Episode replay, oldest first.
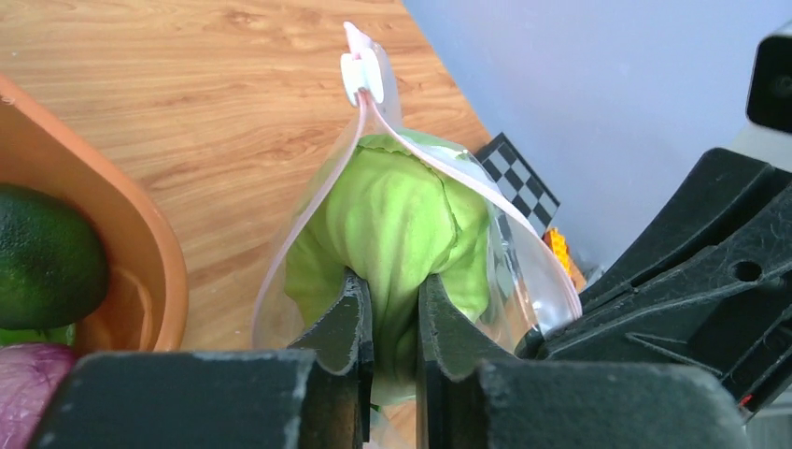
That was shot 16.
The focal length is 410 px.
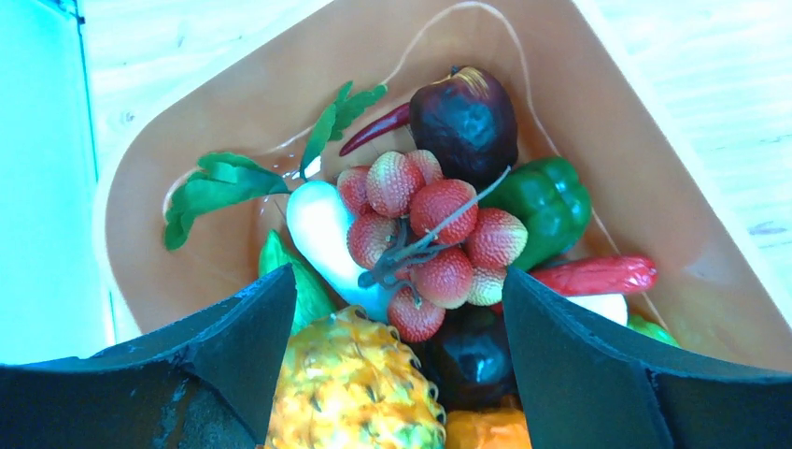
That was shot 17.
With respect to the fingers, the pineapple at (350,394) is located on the left.
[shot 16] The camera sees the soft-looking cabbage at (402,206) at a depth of 11.9 cm.
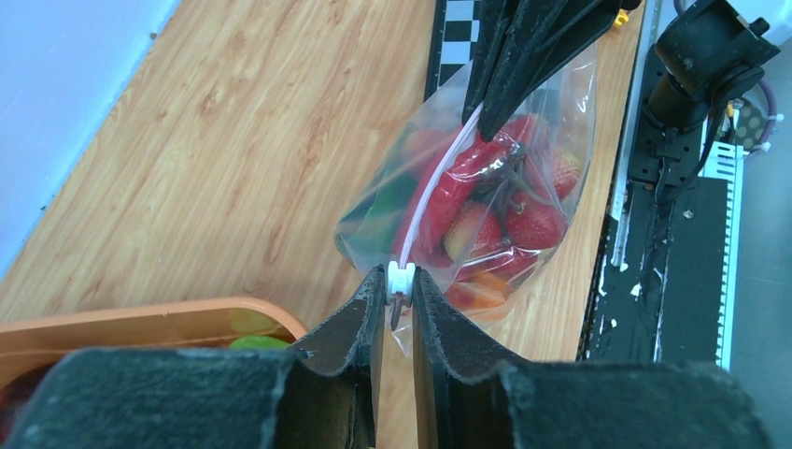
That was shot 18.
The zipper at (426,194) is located 3.3 cm from the end effector's fingertips.
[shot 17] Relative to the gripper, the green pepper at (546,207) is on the right.
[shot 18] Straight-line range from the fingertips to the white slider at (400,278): 1.1 cm.
